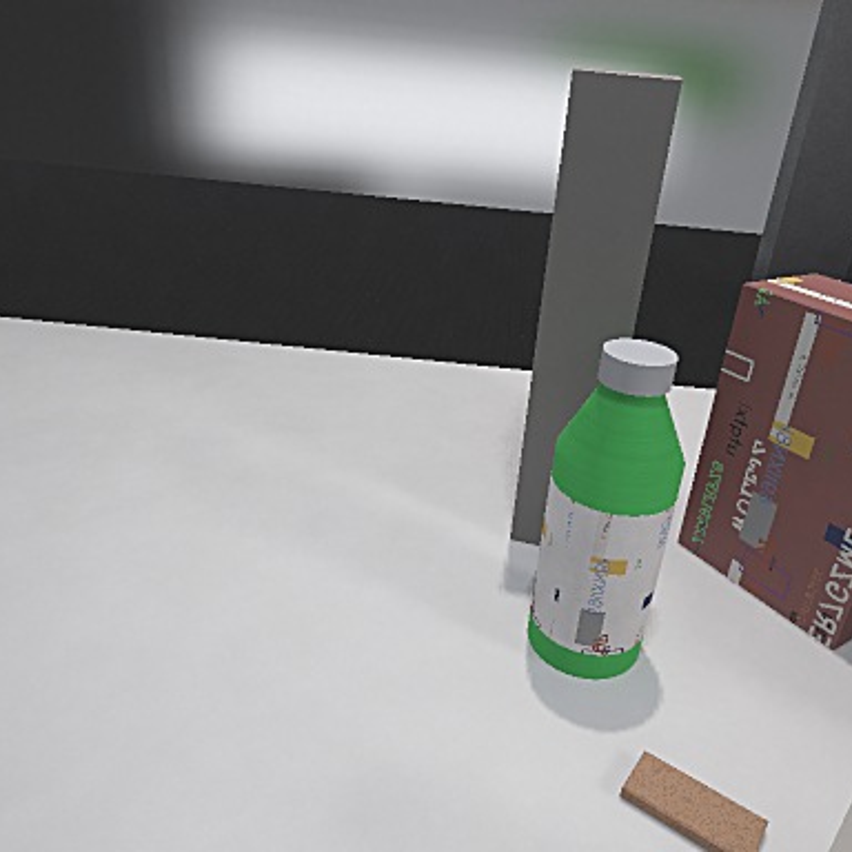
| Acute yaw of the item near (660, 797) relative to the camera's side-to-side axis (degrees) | 38° |
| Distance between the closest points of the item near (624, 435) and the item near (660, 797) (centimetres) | 4.4 cm |
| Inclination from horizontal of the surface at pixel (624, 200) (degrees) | 90° |
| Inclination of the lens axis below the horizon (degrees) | 27° |
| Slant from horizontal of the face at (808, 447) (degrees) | 90° |
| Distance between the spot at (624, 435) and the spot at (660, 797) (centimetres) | 13.8 cm |
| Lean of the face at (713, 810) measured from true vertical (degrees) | 90° |
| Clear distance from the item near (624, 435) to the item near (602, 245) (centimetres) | 4.0 cm |
